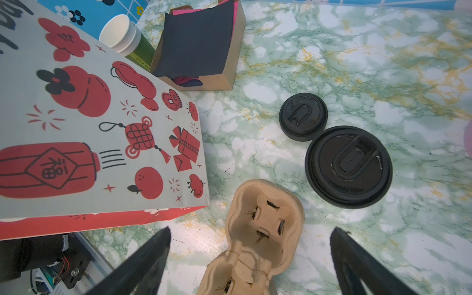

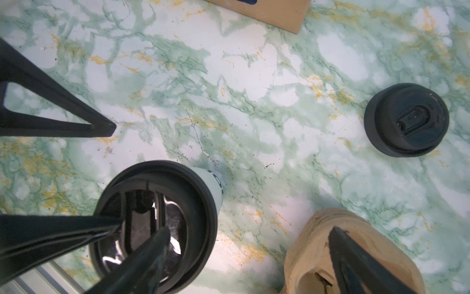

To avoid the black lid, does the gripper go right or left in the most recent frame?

Left.

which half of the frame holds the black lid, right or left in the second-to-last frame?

Right.

